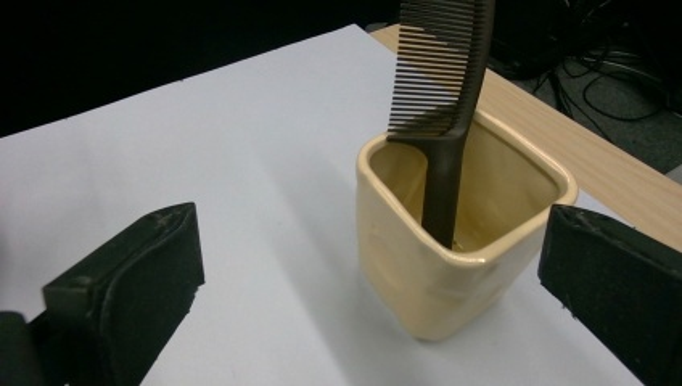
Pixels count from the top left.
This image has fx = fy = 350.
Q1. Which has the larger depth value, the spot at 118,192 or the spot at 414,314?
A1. That's the spot at 118,192.

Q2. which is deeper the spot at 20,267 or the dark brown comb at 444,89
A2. Farther: the spot at 20,267

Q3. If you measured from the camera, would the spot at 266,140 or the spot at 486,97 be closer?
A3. The spot at 266,140 is nearer.

